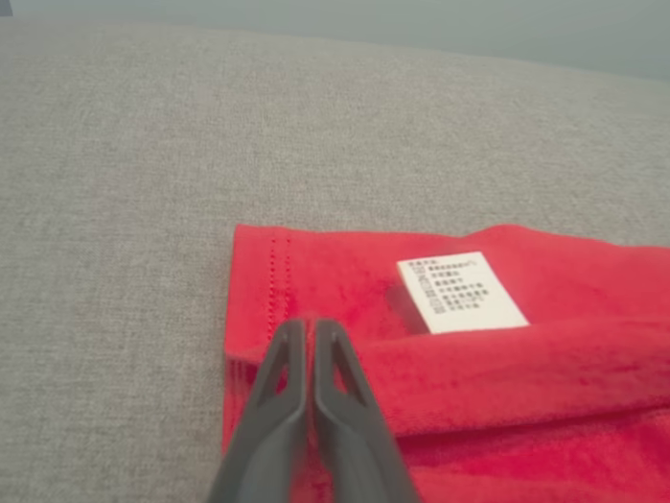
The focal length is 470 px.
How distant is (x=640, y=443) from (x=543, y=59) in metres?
0.62

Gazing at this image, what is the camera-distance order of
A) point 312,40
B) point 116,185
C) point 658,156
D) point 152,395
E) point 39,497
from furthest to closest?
point 312,40
point 658,156
point 116,185
point 152,395
point 39,497

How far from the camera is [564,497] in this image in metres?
0.12

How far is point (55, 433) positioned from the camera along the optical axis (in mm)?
116

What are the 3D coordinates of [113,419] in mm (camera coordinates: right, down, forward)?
(-59, 45, 121)

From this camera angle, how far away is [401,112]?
256mm

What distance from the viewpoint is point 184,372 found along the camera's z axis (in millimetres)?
133

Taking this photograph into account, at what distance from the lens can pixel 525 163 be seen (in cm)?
23.5

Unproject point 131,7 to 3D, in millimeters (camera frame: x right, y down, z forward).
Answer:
(-225, -269, 516)

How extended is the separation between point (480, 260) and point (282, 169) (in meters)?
0.10

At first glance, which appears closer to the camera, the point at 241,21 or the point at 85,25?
the point at 85,25

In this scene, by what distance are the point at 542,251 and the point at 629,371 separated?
54 millimetres

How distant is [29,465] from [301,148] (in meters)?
0.16

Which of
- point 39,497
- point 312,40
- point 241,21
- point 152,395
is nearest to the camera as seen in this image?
point 39,497

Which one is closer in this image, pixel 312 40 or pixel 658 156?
pixel 658 156

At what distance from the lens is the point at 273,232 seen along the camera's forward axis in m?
0.16

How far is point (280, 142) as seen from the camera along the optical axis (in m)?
0.22

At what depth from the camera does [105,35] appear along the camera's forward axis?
0.28 metres

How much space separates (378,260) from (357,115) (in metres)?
0.12

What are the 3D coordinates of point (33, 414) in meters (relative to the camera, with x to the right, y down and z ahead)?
(-0.080, 0.043, 0.119)

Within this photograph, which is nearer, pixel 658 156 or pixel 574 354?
pixel 574 354

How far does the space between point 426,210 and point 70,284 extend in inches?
5.31

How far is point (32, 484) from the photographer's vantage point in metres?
0.11
